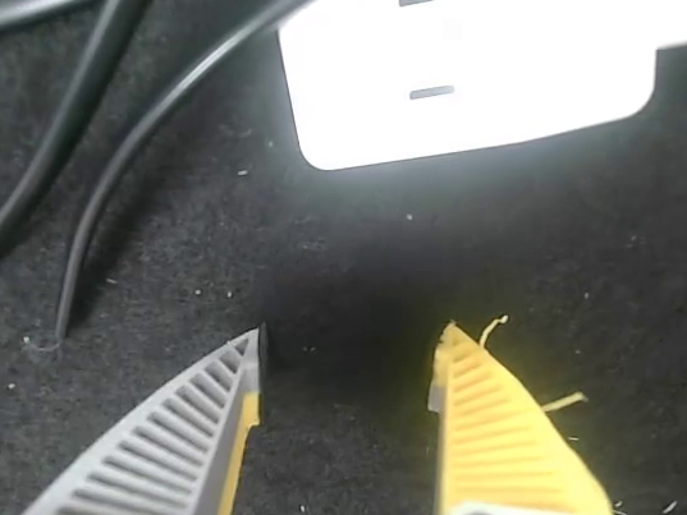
Question: Quick check: how far is the surface at (491, 460) from the surface at (529, 497)?
Answer: around 0.008m

Question: How distant is the surface at (569, 106) from the surface at (147, 12)?
Answer: around 0.068m

Question: I want to know how far the surface at (491, 460) is from the camera.
Answer: around 0.087m

Question: The surface at (320, 335) or the surface at (529, 497), which one's closer?
Answer: the surface at (529, 497)

Question: Let me know the depth of the surface at (219, 372).
Answer: around 0.108m

Question: What's the camera depth reading for the surface at (147, 12)?
Answer: around 0.096m

Question: Please determine how far apart the surface at (30, 143) and the surface at (219, 372) are.
Answer: around 0.053m

